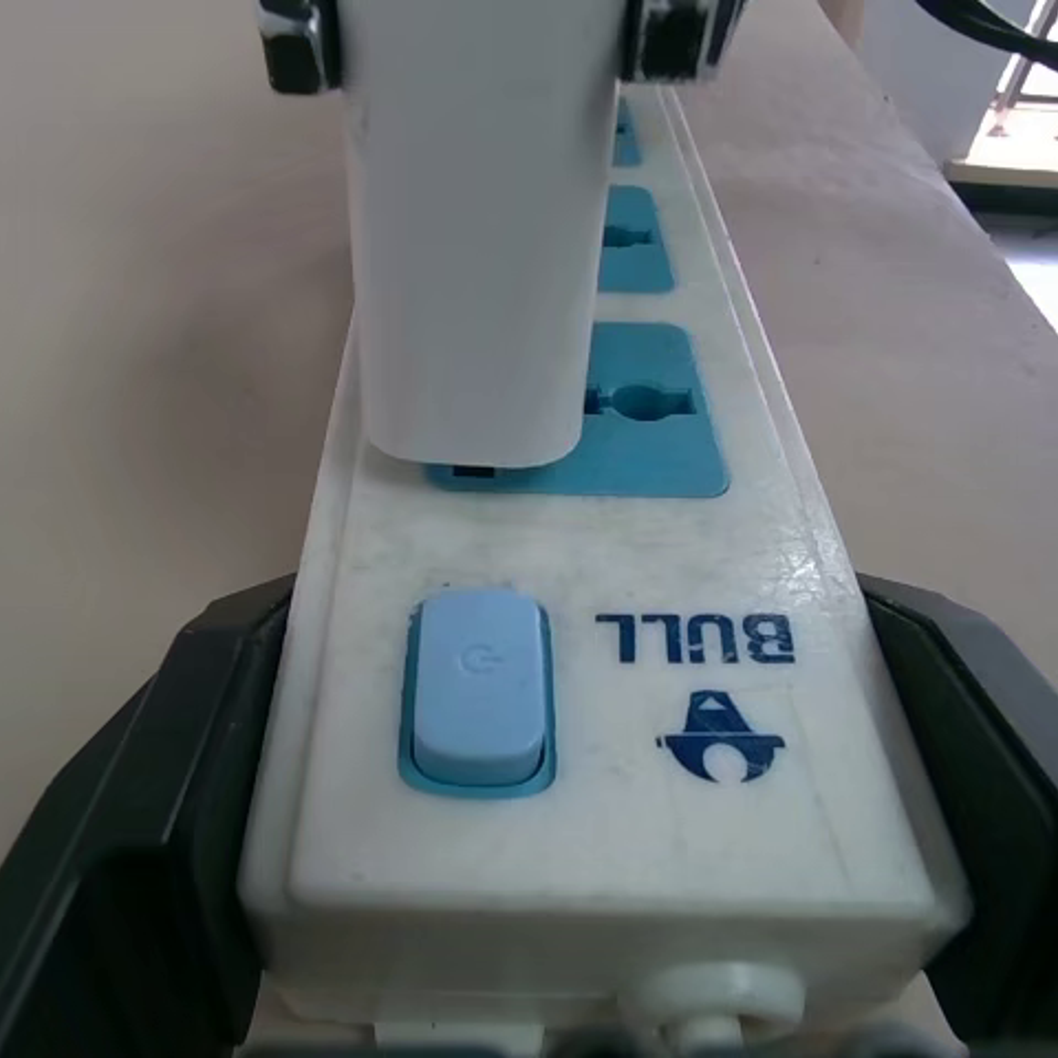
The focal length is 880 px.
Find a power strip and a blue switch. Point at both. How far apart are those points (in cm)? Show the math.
Power strip: pixel (732, 849), depth ~ 6.8 cm
Blue switch: pixel (479, 704), depth ~ 7.3 cm
Offset in the image plane ~ 2.2 cm
Depth offset = 7.3 - 6.8 = 0.5 cm
Straight-line distance = sqrt(offset in the image plane**2 + depth offset**2) = sqrt(2.2**2 + 0.5**2) = 2.3 cm
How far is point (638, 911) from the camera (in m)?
0.066
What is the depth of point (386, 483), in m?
0.097
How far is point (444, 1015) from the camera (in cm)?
7.6
